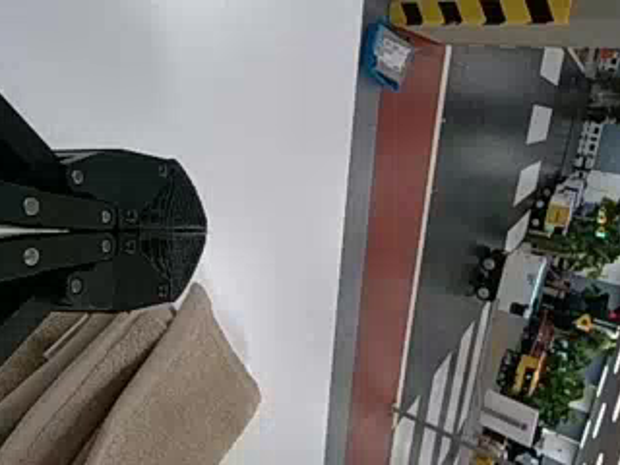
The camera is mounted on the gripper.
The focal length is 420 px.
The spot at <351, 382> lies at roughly 2.7 m from the camera.
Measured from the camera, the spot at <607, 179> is 12.5 m away.
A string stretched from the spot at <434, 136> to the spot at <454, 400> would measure 4.2 m.
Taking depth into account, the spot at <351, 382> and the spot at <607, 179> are 13.7 m apart.
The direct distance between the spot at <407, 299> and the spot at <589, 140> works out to 12.6 m.
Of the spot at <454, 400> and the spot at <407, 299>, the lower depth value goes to the spot at <407, 299>.
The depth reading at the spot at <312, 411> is 0.6 m.
